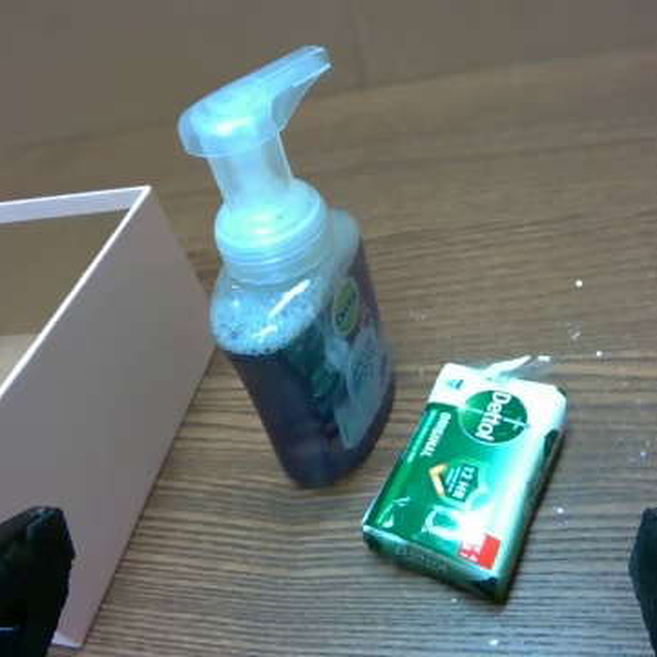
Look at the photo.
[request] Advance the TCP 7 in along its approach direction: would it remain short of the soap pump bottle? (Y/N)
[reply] N
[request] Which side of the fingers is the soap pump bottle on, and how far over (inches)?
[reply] 0.7 to the left
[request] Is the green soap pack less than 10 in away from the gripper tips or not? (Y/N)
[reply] Y
